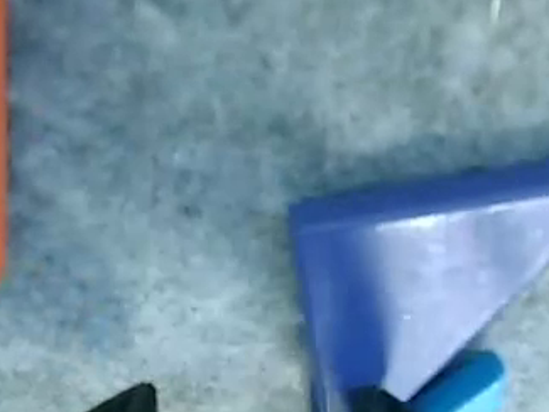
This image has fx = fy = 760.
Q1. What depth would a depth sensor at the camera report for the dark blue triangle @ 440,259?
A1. Around 113 millimeters.

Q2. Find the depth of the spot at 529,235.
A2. 112 millimeters, roughly.

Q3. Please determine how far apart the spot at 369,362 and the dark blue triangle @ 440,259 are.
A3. The distance is about 20 millimeters.

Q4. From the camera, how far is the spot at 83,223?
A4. It's 117 millimeters away.

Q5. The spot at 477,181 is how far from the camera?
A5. 112 millimeters.

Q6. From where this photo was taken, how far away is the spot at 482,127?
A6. About 114 millimeters from the camera.

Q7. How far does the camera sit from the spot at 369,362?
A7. I'd say 121 millimeters.

